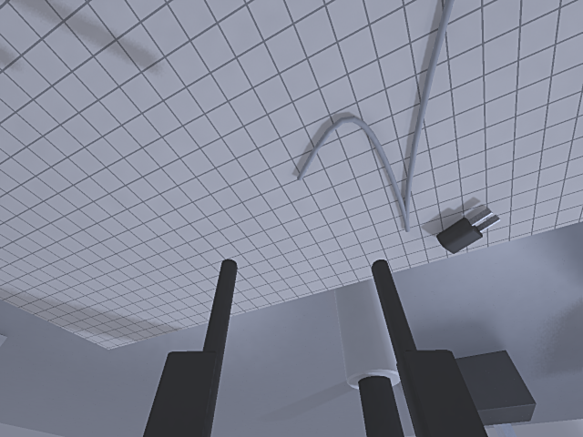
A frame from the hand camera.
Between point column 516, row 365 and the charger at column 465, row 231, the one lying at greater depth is point column 516, row 365.
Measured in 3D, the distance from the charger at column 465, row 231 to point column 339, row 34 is 18.4 centimetres.
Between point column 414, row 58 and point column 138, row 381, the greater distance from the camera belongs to point column 138, row 381.
